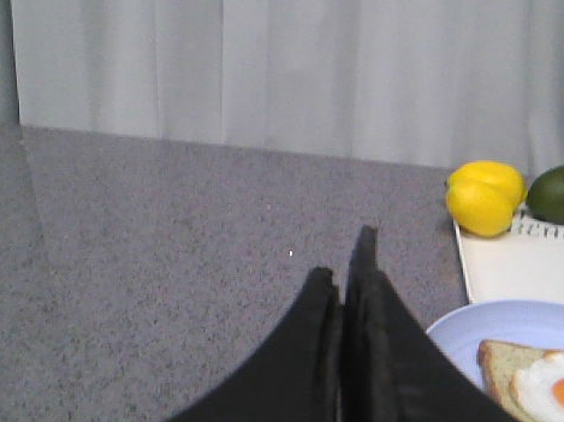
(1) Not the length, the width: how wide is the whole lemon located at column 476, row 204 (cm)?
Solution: 7.1 cm wide.
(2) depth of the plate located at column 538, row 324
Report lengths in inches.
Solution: It's about 19.0 in away.
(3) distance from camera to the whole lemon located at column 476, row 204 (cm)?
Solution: I'd estimate 61.7 cm.
